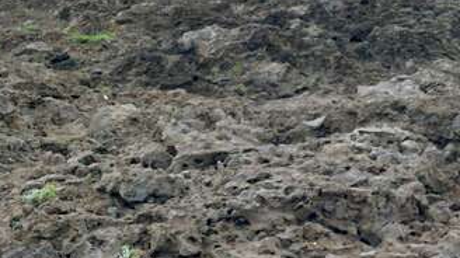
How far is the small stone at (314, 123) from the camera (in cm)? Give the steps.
Edge pixels: (304, 124), (326, 117)
Physical size: about 28.3 cm
Size in the image = sqrt((326 - 304)^2 + (124 - 117)^2) = 23 px
Focal length: about 930 px
Distance from the camera = focal length * physical size / size in the image = 930 * 28.3 / 23 = 1144.3 cm
